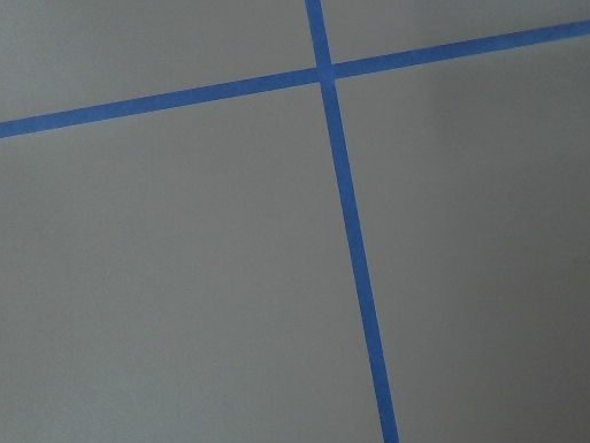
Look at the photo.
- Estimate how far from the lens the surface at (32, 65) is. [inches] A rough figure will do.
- 14 inches.
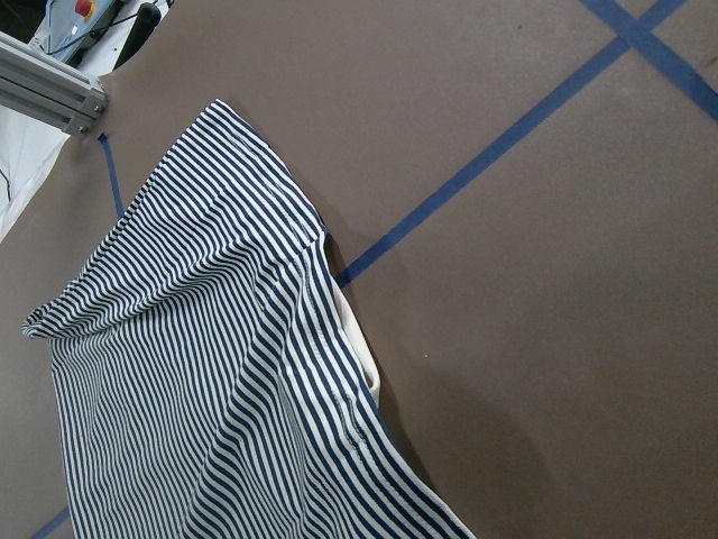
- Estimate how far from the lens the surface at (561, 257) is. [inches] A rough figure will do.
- 10 inches.
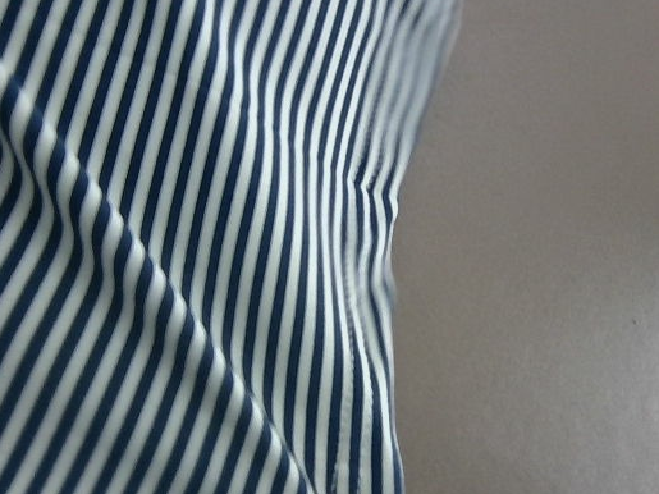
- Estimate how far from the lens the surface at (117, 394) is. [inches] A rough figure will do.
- 6 inches.
